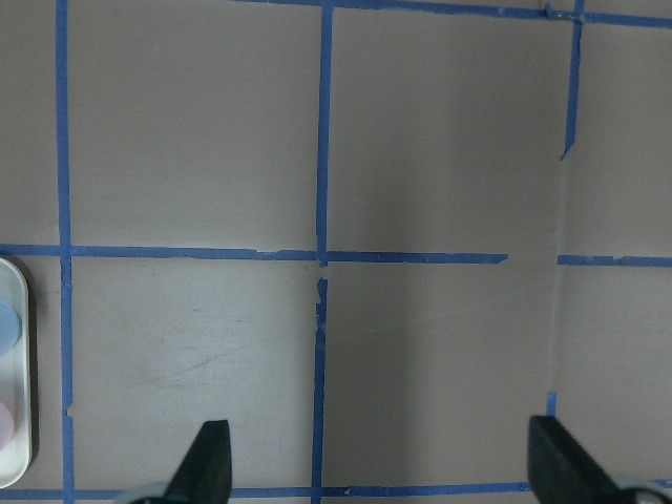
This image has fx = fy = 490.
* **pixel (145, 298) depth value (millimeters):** 468
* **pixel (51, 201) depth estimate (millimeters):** 454
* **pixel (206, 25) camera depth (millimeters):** 452
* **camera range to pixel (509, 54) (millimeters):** 474
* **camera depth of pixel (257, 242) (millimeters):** 471
